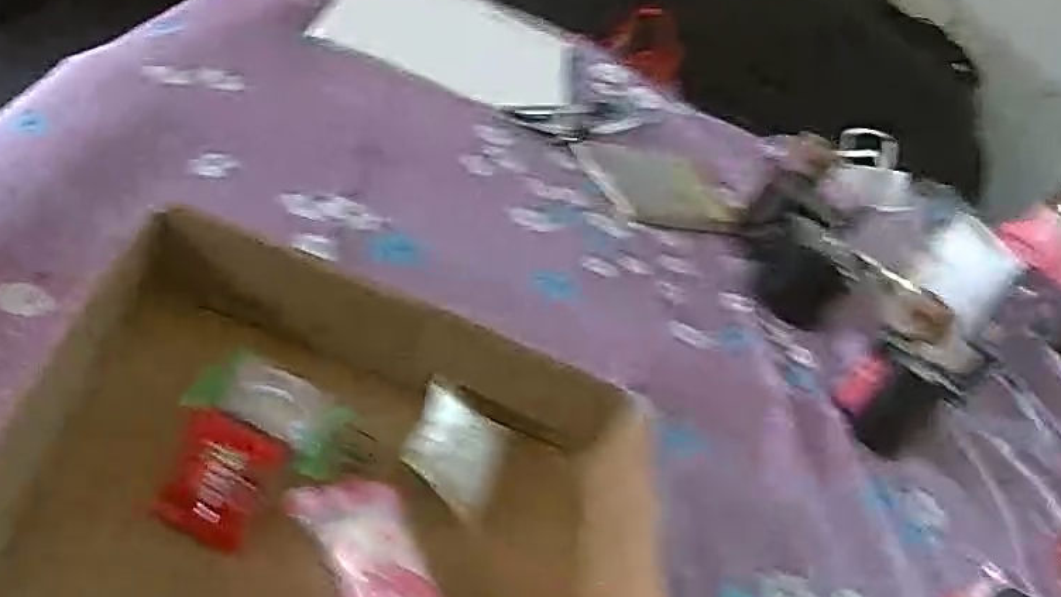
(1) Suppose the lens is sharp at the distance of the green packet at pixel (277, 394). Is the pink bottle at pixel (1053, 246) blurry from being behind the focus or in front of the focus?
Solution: behind the focus
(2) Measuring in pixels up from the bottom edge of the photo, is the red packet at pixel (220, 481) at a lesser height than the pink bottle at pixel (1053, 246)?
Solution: yes
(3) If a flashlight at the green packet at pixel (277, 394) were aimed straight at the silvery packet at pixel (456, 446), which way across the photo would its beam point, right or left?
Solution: right
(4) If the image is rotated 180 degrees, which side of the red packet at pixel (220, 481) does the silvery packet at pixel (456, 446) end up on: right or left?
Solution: left
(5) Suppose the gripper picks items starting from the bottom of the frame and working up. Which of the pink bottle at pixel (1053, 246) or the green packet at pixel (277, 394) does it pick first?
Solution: the green packet
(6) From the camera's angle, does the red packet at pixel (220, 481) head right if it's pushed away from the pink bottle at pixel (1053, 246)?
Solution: no
